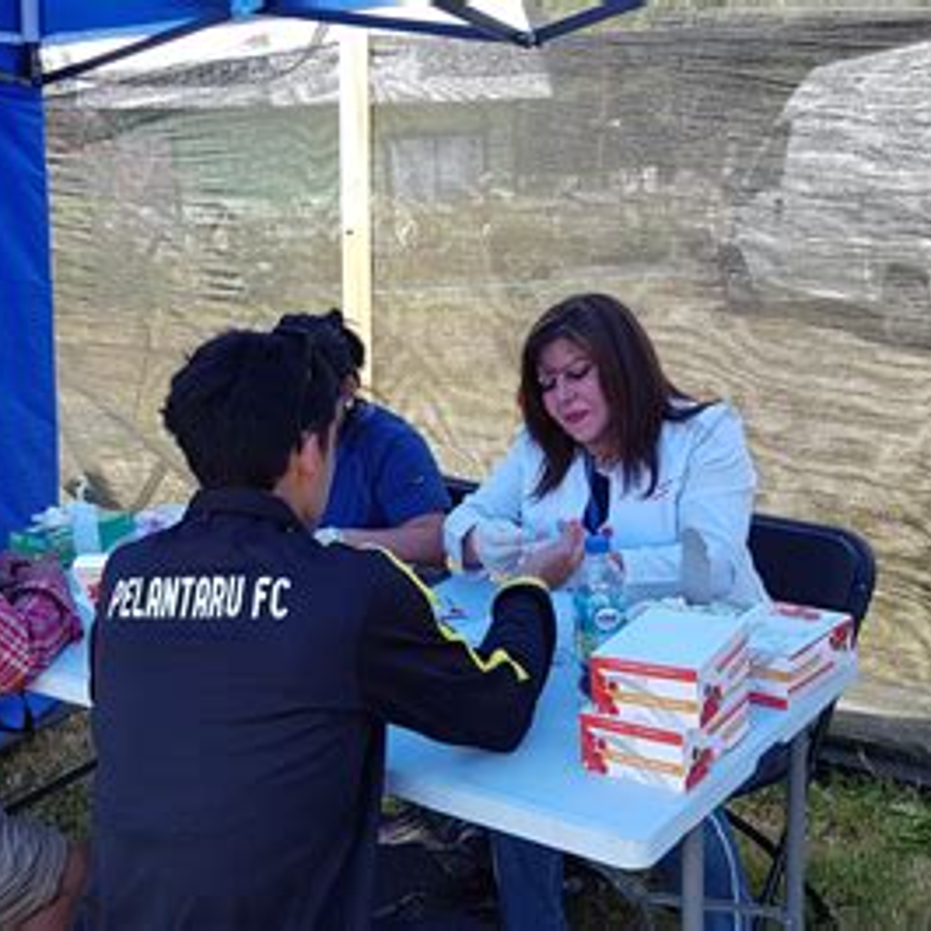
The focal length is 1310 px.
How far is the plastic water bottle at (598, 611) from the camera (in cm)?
206.2
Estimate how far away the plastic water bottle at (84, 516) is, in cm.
265.0
